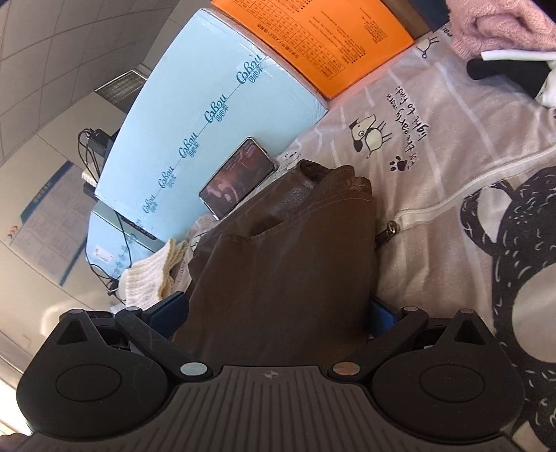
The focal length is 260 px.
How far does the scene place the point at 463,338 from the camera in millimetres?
65

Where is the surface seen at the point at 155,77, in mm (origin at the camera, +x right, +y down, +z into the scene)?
(-193, -263, 348)

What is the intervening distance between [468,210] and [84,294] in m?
3.160

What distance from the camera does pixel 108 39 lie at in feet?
7.355

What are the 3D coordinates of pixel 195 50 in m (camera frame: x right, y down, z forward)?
(-0.116, -0.289, 0.322)

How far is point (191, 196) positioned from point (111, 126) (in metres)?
3.831

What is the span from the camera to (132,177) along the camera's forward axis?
1.565ft

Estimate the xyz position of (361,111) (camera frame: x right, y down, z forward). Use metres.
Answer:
(0.116, -0.151, 0.282)

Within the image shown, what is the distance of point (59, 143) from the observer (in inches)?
98.96

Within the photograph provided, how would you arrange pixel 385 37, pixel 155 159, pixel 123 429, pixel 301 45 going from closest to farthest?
1. pixel 123 429
2. pixel 385 37
3. pixel 301 45
4. pixel 155 159

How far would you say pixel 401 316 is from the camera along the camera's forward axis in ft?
0.274

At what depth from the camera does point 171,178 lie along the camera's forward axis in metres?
0.475

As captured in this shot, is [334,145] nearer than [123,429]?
No

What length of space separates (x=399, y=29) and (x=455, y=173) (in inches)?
12.93

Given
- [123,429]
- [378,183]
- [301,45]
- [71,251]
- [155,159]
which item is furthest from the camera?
[71,251]

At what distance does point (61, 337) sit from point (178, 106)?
1.383ft

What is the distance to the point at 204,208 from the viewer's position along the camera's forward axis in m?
0.513

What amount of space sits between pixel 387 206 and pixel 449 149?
6.2cm

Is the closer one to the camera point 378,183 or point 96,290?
point 378,183

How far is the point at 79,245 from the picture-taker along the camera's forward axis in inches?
95.42

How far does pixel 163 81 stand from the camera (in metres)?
0.353

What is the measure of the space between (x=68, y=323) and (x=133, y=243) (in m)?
0.657

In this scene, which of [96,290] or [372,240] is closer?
[372,240]
